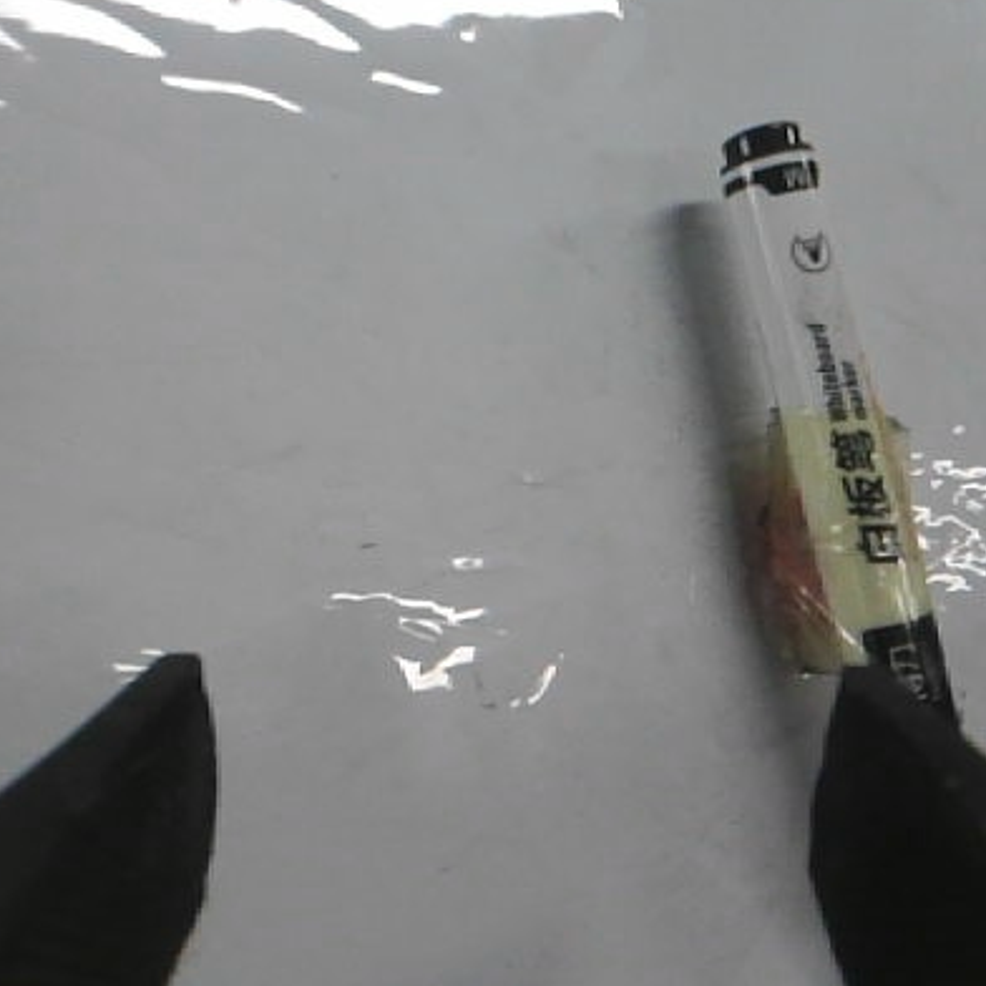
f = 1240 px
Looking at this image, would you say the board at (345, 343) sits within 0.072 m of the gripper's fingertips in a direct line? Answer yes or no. No.
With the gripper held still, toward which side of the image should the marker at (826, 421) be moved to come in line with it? Left.
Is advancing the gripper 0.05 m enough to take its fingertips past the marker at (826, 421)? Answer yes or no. No.
